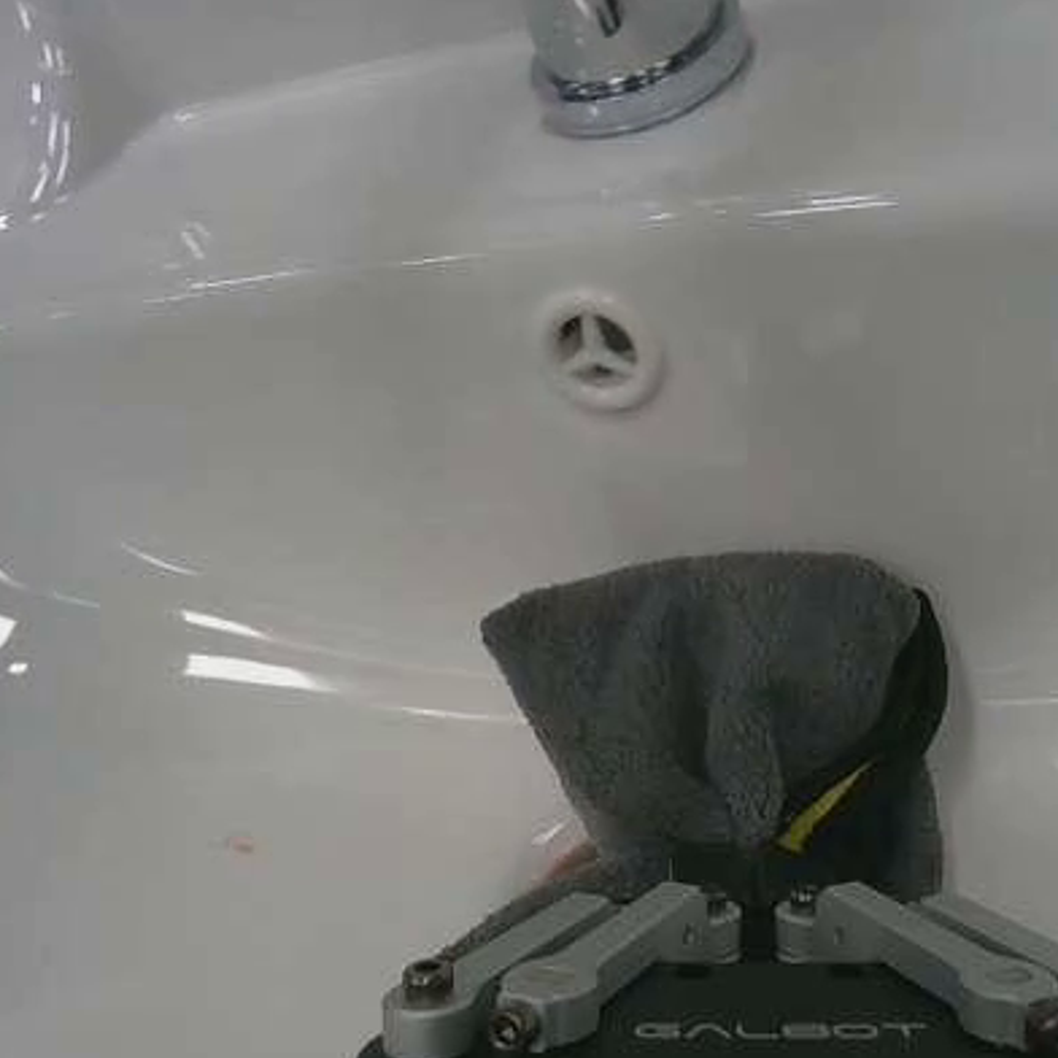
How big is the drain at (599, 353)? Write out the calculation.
Actual span ≈ 2.6 cm
Edges: (599, 292), (599, 411)
Span in pixels = 411 - 292 = 119 px
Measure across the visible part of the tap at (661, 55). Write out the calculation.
Actual span ≈ 4.8 cm
Edges: (535, 55), (748, 55)
Span in pixels = 748 - 535 = 213 px
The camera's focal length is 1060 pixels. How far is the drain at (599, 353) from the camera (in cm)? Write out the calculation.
Distance from the camera = focal length * actual span / span in pixels = 1060 * 2.6 / 119 = 23.2 cm
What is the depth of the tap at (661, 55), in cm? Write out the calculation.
Distance from the camera = focal length * actual span / span in pixels = 1060 * 4.8 / 213 = 23.9 cm
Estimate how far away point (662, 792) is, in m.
0.198
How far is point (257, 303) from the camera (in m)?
0.250
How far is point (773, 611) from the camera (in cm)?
20.5
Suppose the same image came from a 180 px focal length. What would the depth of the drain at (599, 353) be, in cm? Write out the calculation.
Distance from the camera = focal length * actual span / span in pixels = 180 * 2.6 / 119 = 3.9 cm
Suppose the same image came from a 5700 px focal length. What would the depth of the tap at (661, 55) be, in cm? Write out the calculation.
Distance from the camera = focal length * actual span / span in pixels = 5700 * 4.8 / 213 = 128.5 cm
